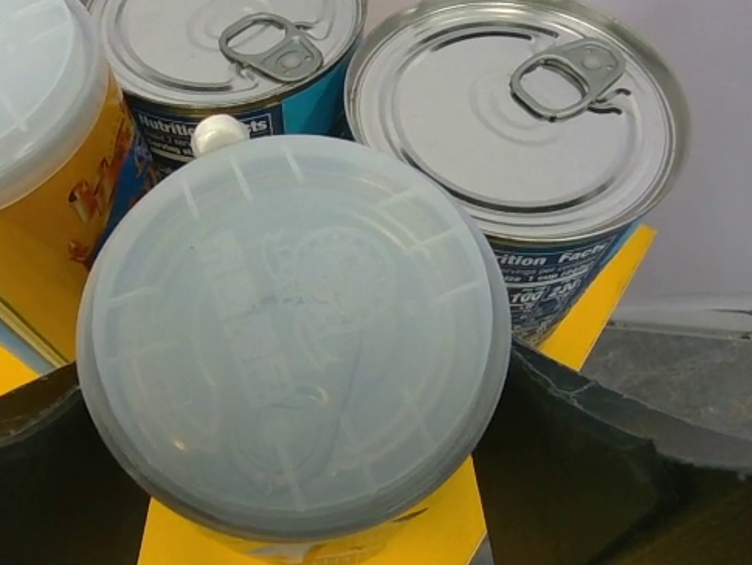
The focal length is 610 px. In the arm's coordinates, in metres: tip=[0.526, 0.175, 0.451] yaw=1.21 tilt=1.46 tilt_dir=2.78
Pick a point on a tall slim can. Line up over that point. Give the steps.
Tall slim can: pixel (290, 337)
Spot straight below the gripper: (313, 329)
Error right in the picture ≈ -0.002 m
Error up in the picture ≈ -0.029 m
Picture right, in the arm's axes = (cos(yaw), sin(yaw)) = (cos(1.21), sin(1.21)) = (0.353, 0.936)
Picture up, in the arm's axes = (-sin(yaw), cos(yaw)) = (-0.936, 0.353)
Move = error right × picture right + error up × picture up = -0.002 × (0.353, 0.936) + (-0.029) × (-0.936, 0.353) = (0.026, -0.012) m
Target = tip + move = (0.526, 0.175) + (0.026, -0.012) = (0.552, 0.163) m
Distance to move = √(0.026² + (-0.012)²) = 0.029 m
Lined up already (within 0.02 m)? 0.029 ≥ 0.02, so no
